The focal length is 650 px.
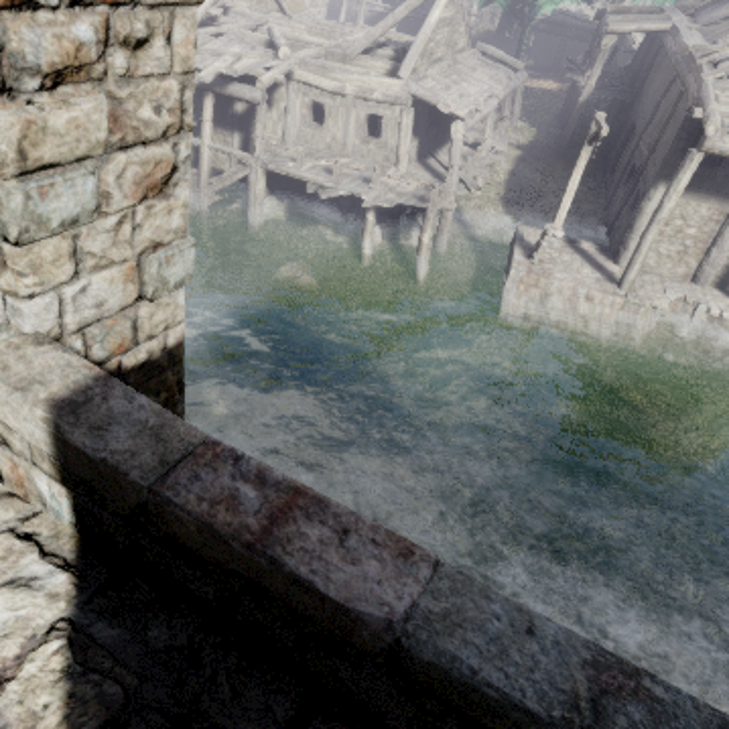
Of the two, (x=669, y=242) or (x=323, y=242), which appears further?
(x=323, y=242)

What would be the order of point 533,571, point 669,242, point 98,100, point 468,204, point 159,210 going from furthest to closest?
point 468,204
point 669,242
point 533,571
point 159,210
point 98,100

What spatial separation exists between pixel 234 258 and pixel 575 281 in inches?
459

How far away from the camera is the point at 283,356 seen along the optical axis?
1862 centimetres

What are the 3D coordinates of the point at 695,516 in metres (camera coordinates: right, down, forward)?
(7.49, 3.54, 15.54)

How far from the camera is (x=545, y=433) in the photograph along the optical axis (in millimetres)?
17394

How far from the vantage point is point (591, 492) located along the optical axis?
15.7m

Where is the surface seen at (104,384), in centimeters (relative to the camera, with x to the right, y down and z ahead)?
(-134, 11, 320)

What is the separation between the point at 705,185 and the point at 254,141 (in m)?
15.3

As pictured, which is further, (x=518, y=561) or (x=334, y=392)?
(x=334, y=392)

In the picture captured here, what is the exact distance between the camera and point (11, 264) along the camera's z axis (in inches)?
123

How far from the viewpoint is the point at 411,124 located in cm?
2440

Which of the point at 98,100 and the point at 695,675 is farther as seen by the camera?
the point at 695,675

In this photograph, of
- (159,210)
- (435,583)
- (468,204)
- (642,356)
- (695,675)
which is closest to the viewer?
(435,583)

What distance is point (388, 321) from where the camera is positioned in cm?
2126

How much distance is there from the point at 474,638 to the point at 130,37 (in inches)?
124

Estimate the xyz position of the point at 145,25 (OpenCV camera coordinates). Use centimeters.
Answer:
(-110, -167, 321)

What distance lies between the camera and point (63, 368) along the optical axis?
3217 mm

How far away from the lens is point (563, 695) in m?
2.36

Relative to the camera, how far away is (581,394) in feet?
63.3

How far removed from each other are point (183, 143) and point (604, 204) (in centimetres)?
2916

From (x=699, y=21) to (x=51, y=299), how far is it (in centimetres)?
3247
